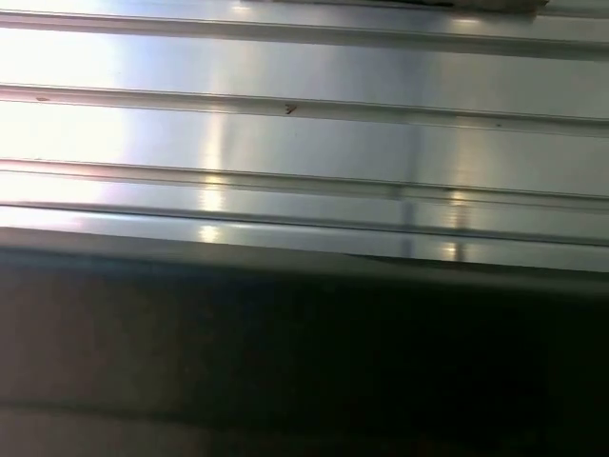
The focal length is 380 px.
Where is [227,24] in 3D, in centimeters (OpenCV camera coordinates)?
(-4.1, -11.4, 20.3)

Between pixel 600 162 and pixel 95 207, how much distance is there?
27.5 centimetres

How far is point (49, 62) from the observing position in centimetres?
20.2

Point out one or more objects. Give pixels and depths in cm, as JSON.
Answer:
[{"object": "slatted table", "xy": [286, 143], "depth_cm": 20.3}]

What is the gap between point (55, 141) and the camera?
8.04 inches

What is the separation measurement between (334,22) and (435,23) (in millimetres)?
54

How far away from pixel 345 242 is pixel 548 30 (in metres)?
0.16

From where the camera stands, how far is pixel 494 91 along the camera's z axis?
199 mm

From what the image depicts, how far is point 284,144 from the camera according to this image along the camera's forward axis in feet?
0.67

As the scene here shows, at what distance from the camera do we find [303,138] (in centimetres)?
20.3

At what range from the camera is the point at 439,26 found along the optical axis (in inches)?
7.90

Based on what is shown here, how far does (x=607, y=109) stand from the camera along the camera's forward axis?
0.645 feet

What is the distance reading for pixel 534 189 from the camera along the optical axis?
0.651 ft

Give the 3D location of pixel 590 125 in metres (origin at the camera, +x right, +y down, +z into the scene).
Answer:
(0.153, -0.058, 0.198)

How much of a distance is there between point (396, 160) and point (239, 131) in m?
0.09
